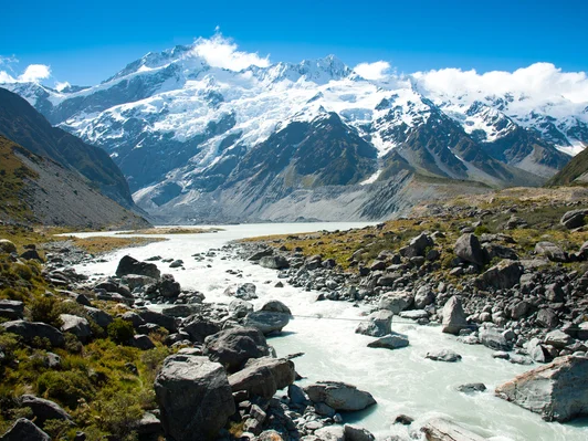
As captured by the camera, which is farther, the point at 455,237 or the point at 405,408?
the point at 455,237

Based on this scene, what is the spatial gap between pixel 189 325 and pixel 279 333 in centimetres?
704

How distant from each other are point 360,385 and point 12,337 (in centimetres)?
1551

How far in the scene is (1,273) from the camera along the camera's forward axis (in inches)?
929

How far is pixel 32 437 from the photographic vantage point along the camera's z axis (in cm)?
1112

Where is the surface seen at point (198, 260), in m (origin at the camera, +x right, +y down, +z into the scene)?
(-16.98, 7.10, 73.95)

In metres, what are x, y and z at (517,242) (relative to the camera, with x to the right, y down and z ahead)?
(22.33, 2.22, 41.65)

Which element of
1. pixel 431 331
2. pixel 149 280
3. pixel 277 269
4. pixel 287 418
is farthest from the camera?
pixel 277 269

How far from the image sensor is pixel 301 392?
1851 cm

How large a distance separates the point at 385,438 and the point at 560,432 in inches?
287

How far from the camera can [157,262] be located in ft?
235

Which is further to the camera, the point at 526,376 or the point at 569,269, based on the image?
the point at 569,269

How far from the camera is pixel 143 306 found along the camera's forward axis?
3456 centimetres

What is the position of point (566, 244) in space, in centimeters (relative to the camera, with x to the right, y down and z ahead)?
(2459, 221, 3769)

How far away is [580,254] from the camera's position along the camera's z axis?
1331 inches

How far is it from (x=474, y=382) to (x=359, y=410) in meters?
6.63

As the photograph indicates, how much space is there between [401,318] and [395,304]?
1938 millimetres

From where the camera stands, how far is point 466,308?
31.8m

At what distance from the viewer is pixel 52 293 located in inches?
989

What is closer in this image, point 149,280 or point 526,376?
point 526,376

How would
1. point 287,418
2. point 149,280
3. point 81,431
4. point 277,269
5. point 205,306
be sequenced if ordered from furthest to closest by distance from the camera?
point 277,269 > point 149,280 > point 205,306 > point 287,418 > point 81,431

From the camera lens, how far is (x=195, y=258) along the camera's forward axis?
7726cm

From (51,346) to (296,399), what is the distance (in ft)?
34.1
